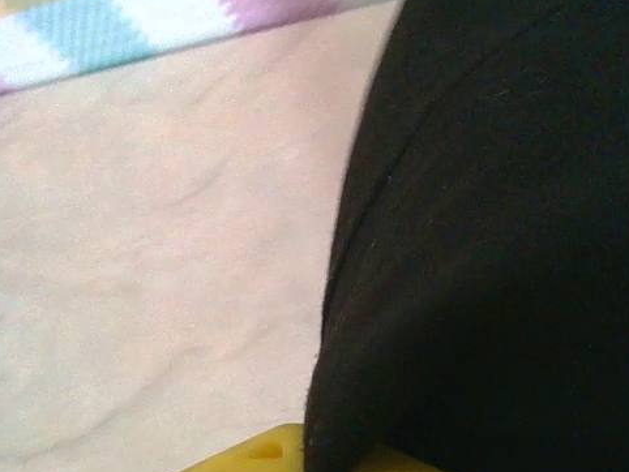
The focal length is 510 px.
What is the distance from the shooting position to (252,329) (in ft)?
1.169

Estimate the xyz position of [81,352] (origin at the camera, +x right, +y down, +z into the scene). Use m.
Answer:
(-0.184, 0.092, 0.395)

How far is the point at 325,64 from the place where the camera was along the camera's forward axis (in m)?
0.408

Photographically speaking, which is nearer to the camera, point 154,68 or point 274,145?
point 274,145

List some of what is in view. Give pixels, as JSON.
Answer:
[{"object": "black skirt", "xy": [544, 206]}]

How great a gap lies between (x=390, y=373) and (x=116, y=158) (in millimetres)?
432

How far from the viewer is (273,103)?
1.351 ft

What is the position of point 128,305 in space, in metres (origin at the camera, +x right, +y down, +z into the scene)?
(-0.146, 0.055, 0.395)

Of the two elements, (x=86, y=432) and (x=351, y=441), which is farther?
(x=86, y=432)

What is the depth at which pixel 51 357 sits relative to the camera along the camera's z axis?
40.3cm

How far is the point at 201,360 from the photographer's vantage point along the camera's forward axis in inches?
14.20

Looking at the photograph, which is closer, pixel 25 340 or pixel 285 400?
pixel 285 400

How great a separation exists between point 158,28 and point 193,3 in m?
0.046

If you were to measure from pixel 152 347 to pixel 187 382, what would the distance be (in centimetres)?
4.2

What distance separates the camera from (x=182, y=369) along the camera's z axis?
14.30 inches

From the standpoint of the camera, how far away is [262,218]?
382mm

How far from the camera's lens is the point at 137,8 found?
0.424 m

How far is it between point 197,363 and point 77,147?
24.2 centimetres
